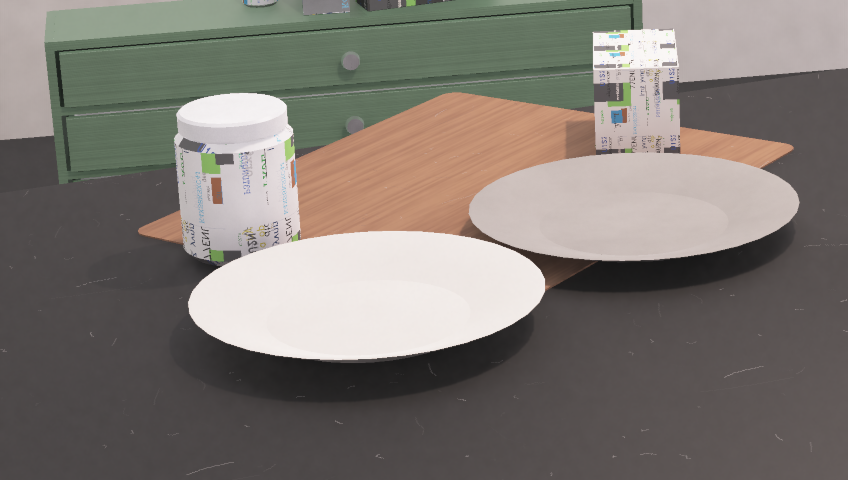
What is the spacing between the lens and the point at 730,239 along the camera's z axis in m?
1.78

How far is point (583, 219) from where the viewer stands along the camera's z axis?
1856 mm

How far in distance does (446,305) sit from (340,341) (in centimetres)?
8.8

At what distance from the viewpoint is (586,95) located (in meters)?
3.81

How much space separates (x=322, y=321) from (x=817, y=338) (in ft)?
1.06

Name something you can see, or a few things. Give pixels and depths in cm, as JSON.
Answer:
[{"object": "box", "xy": [636, 91], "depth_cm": 197.1}]

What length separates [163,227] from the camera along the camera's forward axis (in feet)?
6.24

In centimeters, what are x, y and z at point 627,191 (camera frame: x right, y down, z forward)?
(15.1, -3.6, 190.8)

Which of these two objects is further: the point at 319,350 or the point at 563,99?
the point at 563,99

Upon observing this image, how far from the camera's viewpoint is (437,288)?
5.709ft

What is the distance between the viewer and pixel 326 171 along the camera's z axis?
200.6cm

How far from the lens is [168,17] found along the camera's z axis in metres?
3.80

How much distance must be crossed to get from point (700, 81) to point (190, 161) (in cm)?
339.3

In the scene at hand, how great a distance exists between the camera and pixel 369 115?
3779mm

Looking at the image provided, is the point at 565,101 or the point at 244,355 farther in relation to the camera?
the point at 565,101

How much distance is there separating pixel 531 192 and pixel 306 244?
0.645 feet

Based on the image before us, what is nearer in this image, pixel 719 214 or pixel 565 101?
pixel 719 214

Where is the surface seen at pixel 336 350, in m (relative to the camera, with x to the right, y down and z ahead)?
(-0.056, 0.071, 1.645)
